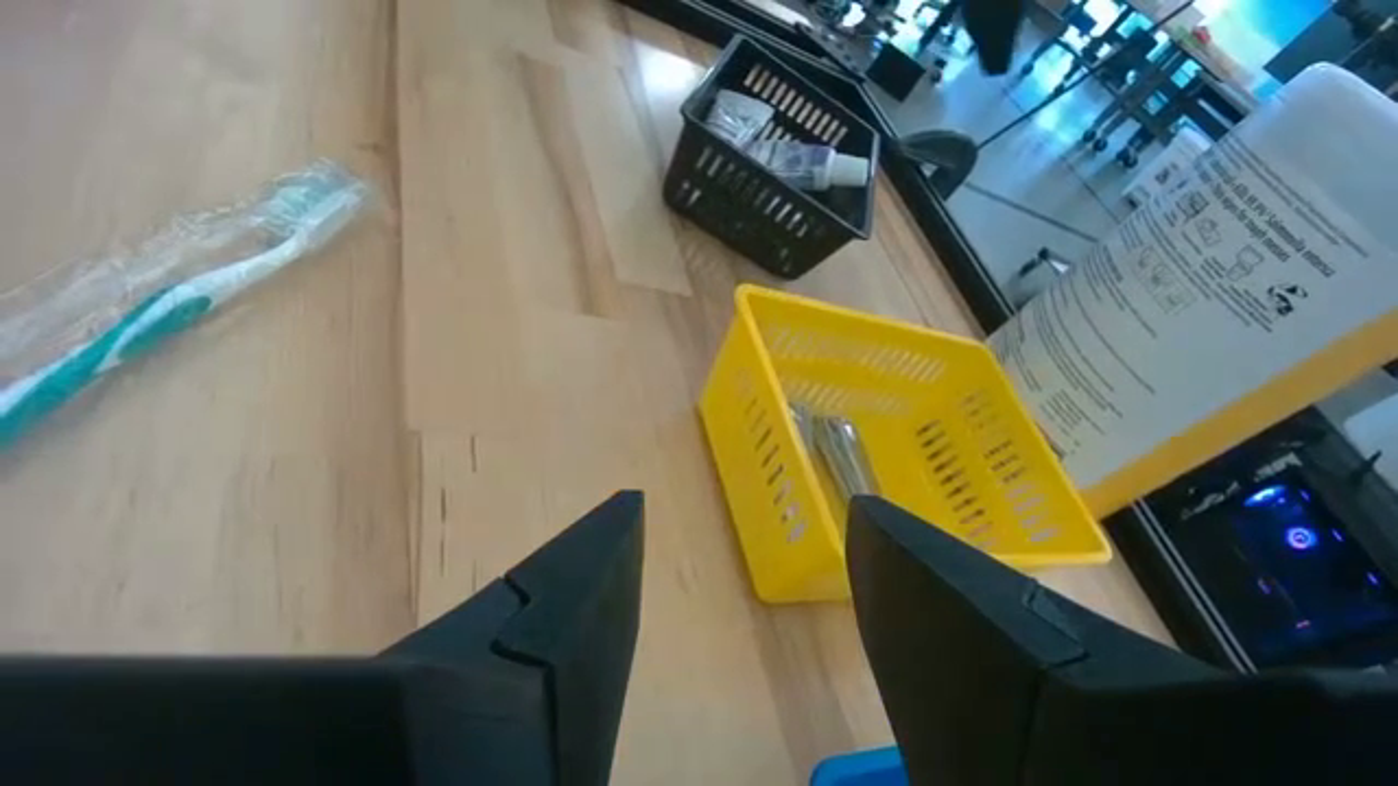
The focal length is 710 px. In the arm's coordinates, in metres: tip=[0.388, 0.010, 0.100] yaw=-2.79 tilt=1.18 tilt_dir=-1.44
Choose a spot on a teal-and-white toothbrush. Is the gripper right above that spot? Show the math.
Teal-and-white toothbrush: pixel (317, 199)
Where the gripper would land: (522, 741)
Gap right in the image: about -0.106 m
Gap up in the image: about 0.156 m
Image right, in the arm's axes = (cos(yaw), sin(yaw)) = (cos(-2.79), sin(-2.79)) = (-0.939, -0.344)
Image up, in the arm's axes = (-sin(yaw), cos(yaw)) = (0.344, -0.939)
Move = gap right * image right + gap up * image up = -0.106 * (-0.939, -0.344) + 0.156 * (0.344, -0.939) = (0.153, -0.110) m
Target = tip + move = (0.388, 0.010) + (0.153, -0.110) = (0.541, -0.100) m
Length of the move = sqrt(0.153^2 + (-0.110)^2) = 0.188 m
Lined up (within 0.02 m)? 0.188 >= 0.02, so no
